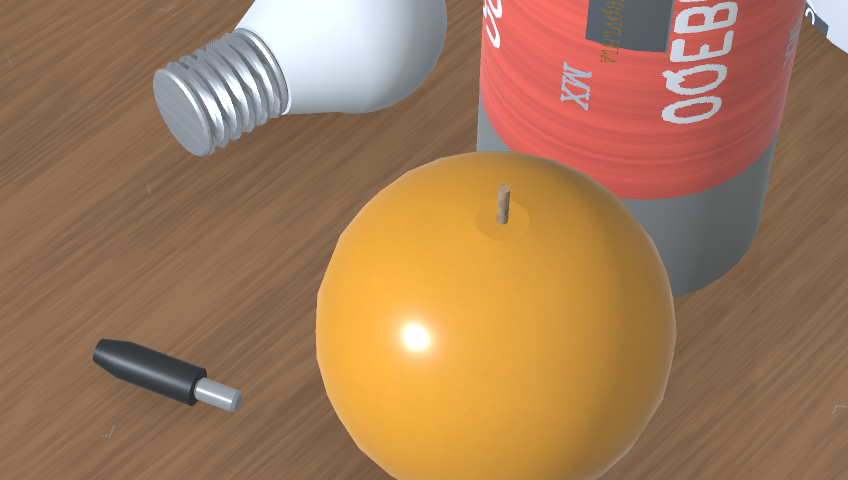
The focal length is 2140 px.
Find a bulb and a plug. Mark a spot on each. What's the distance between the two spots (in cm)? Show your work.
Bulb: at (300, 66), depth ≈ 54.7 cm
Plug: at (163, 374), depth ≈ 51.3 cm
Offset in the image plane ≈ 8.3 cm
Depth offset = 54.7 − 51.3 = 3.4 cm
Straight-line distance = √(offset in the image plane² + depth offset²) = √(8.3² + 3.4²) = 9.0 cm
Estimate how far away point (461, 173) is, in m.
0.471
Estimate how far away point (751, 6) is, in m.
0.469
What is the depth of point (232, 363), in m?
0.527
